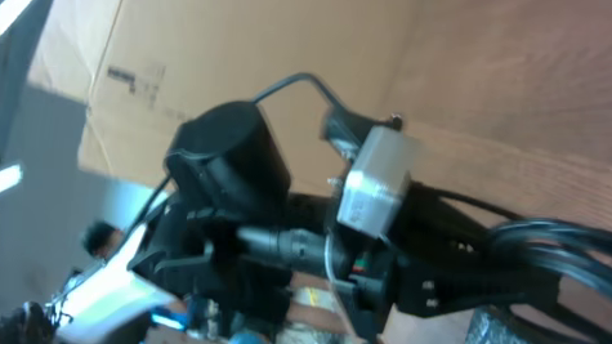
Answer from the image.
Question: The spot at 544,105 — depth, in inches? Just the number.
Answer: 20.4

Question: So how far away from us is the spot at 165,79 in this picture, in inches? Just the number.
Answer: 37.1

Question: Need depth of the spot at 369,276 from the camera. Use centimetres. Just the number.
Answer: 23.3

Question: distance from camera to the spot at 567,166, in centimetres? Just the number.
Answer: 45.5

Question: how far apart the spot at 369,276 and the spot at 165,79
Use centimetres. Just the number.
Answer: 84.2

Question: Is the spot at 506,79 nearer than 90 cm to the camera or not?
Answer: yep

